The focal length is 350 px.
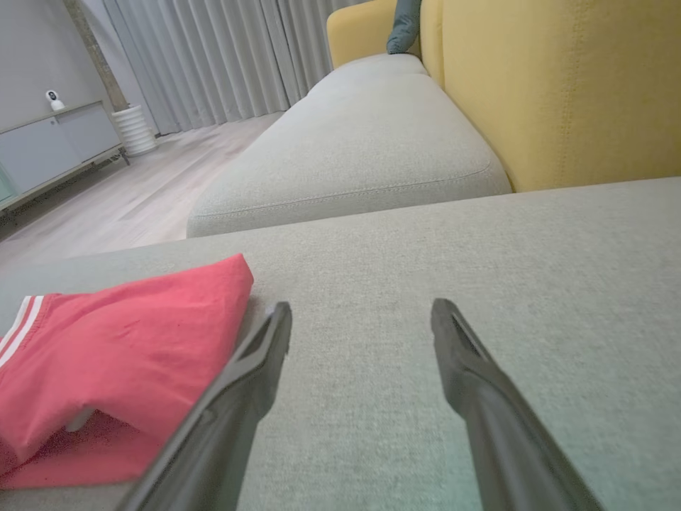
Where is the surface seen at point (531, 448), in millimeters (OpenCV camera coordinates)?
(35, 35, 59)

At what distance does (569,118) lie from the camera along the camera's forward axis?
0.419 meters

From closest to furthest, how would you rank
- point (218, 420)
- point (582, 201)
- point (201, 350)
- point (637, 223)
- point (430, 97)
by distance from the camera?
point (218, 420) → point (201, 350) → point (637, 223) → point (582, 201) → point (430, 97)

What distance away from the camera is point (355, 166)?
0.582 meters

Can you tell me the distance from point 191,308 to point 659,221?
1.108ft

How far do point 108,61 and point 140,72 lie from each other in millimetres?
430

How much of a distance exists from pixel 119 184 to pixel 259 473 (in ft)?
8.954

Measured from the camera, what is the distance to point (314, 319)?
229 mm

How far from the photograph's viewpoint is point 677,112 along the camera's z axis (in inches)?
14.67

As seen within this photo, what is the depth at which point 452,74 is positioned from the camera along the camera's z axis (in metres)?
1.112

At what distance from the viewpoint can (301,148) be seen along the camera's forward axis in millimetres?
692

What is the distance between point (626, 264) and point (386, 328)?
0.161m

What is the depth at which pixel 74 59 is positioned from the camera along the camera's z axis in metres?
2.924

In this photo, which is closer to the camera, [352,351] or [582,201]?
[352,351]

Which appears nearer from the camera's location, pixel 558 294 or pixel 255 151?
pixel 558 294

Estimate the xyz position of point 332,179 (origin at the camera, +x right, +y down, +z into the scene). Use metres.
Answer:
(-0.012, -0.120, 0.574)

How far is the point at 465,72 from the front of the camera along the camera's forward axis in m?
0.912
